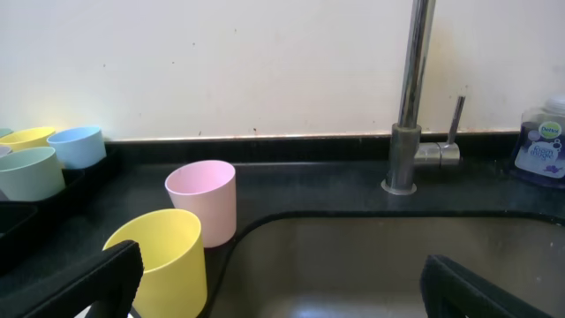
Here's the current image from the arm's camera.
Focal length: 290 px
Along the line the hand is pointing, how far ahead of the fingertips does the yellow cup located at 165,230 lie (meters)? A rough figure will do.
0.14 m
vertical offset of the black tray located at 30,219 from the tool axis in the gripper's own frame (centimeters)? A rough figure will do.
Down by 15 cm
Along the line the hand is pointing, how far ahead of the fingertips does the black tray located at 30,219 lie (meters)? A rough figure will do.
0.20 m
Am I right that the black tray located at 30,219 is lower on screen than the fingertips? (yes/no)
No
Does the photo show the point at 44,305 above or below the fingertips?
Below
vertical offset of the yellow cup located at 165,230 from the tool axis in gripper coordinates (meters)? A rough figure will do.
Down by 0.11 m
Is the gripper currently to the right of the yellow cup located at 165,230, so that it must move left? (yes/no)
Yes
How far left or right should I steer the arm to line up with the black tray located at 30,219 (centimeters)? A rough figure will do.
Left by 31 cm
